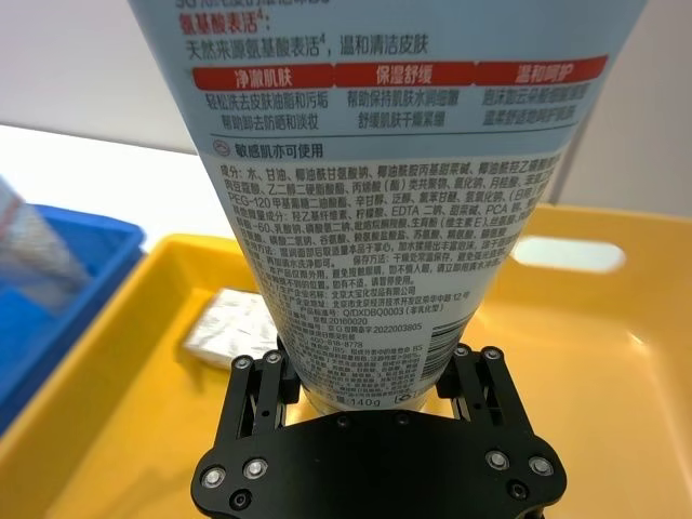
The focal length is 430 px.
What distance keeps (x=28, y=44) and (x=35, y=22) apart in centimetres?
4.4

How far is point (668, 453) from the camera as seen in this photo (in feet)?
0.97

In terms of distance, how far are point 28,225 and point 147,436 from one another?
189 millimetres

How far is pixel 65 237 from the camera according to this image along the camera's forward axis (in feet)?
1.34

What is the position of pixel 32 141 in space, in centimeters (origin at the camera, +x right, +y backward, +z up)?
(-45.5, -60.9, 17.1)

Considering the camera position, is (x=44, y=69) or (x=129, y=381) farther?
(x=44, y=69)

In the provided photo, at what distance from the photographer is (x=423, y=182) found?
0.226 ft

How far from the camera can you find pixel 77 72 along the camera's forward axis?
52.1 cm

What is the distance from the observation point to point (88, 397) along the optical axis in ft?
0.99

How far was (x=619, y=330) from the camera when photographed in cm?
35.6

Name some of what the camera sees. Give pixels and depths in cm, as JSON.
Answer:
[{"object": "marbled-paper wrapped block", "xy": [228, 325], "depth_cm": 32.3}]

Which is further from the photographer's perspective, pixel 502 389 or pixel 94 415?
pixel 94 415

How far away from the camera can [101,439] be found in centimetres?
31.5

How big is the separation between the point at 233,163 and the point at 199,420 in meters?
0.30

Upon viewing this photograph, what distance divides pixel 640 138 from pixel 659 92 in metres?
0.04

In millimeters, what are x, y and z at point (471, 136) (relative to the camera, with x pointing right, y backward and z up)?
(19, -64, 18)

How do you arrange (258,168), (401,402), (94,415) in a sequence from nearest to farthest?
(258,168), (401,402), (94,415)

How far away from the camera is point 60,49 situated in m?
0.50
